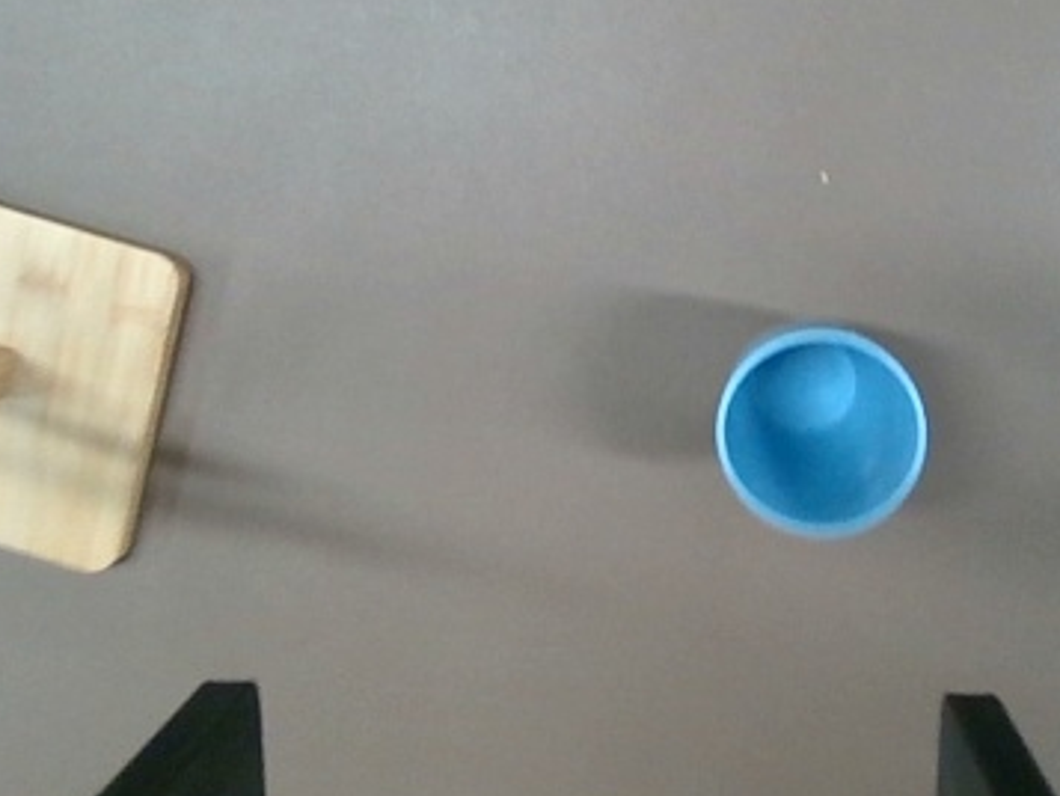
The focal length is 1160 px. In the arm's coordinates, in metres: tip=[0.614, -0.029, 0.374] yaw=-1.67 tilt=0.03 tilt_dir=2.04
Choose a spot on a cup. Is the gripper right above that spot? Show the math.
Cup: at (820, 432)
Where the gripper would land: (674, 370)
Error right in the picture ~ 0.067 m
Error up in the picture ~ -0.027 m
Picture right, in the arm's axes = (cos(yaw), sin(yaw)) = (cos(-1.67), sin(-1.67)) = (-0.099, -0.995)
Picture up, in the arm's axes = (-sin(yaw), cos(yaw)) = (0.995, -0.099)
Move = error right * picture right + error up * picture up = 0.067 * (-0.099, -0.995) + (-0.027) * (0.995, -0.099) = (-0.033, -0.064) m
New position = tip + move = (0.614, -0.029) + (-0.033, -0.064) = (0.581, -0.093) m
Distance to move = sqrt((-0.033)**2 + (-0.064)**2) = 0.072 m
Lined up (within 0.02 m)? 0.072 >= 0.02, so no
